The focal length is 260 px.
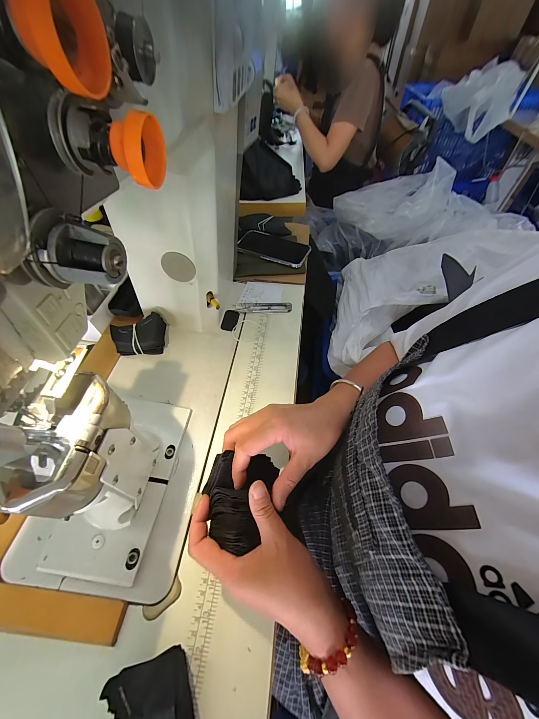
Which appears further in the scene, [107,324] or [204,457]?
[107,324]

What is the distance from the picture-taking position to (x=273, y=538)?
0.709 feet

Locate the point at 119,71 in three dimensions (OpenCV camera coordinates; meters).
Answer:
(-0.065, -0.125, 0.112)

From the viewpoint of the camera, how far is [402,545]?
6.68 inches

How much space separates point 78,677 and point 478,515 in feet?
1.22

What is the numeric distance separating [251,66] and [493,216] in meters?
0.85

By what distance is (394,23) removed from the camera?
2.776 ft

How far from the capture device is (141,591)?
0.27m

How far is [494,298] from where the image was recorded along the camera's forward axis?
0.720 ft

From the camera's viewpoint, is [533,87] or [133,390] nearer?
[133,390]

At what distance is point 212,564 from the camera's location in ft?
0.71

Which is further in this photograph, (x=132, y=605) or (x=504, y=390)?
(x=132, y=605)

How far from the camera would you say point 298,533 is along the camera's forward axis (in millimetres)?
437

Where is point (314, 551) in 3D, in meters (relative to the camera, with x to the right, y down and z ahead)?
(0.066, 0.280, 0.377)

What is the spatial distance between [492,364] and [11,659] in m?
0.50

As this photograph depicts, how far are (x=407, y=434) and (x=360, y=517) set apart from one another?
7.8 cm

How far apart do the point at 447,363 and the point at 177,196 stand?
1.044ft

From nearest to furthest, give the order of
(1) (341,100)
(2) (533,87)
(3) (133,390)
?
(3) (133,390) → (1) (341,100) → (2) (533,87)

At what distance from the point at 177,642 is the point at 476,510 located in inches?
11.64

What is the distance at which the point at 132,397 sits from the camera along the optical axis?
38.1 cm

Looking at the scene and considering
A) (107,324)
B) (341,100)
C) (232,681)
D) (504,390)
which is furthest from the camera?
(341,100)

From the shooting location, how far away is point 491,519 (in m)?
0.15

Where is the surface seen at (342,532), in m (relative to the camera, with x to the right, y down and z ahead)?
(0.082, 0.192, 0.287)
